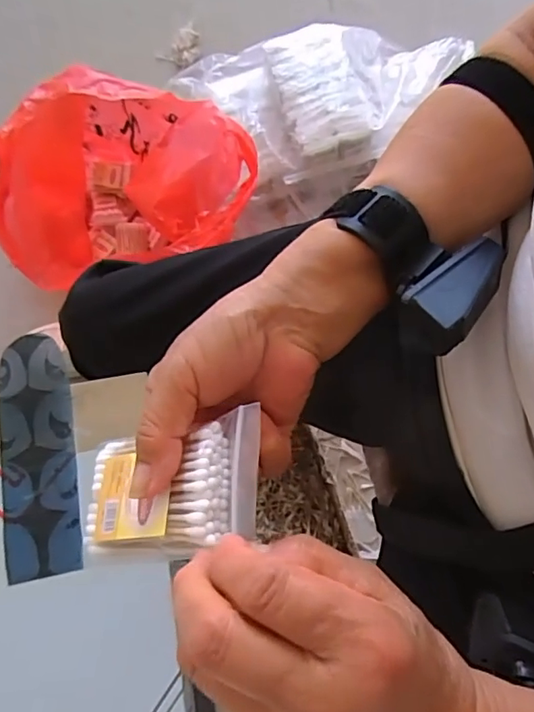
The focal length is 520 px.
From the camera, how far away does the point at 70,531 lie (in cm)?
42.3

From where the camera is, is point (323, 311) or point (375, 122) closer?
point (323, 311)

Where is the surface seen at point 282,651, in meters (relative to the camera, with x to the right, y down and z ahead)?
(0.005, 0.095, 0.173)

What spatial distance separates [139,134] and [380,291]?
760 mm

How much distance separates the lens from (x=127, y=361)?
0.435 meters

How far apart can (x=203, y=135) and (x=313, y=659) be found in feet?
2.339

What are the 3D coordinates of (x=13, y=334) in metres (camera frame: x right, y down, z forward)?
(-0.445, -0.039, 0.933)

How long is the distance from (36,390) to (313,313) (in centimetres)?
29.4

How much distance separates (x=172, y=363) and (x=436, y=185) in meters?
0.159

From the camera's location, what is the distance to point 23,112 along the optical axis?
2.375ft

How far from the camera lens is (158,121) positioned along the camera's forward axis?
0.835m

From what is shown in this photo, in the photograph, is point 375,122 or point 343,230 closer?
point 343,230

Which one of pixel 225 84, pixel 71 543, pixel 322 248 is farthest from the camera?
pixel 225 84

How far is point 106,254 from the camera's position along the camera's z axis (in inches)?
35.23

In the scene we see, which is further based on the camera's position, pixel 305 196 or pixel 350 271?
pixel 305 196

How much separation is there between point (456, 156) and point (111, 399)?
32.6 centimetres

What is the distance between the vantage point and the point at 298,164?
0.753m

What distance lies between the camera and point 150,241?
92.2 cm

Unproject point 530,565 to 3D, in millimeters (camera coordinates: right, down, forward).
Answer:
(137, 108, 271)

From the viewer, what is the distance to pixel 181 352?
0.778 feet

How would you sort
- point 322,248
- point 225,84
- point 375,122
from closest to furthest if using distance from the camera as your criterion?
1. point 322,248
2. point 375,122
3. point 225,84

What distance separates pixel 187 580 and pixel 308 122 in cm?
70.0

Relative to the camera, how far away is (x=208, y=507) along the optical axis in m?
0.226
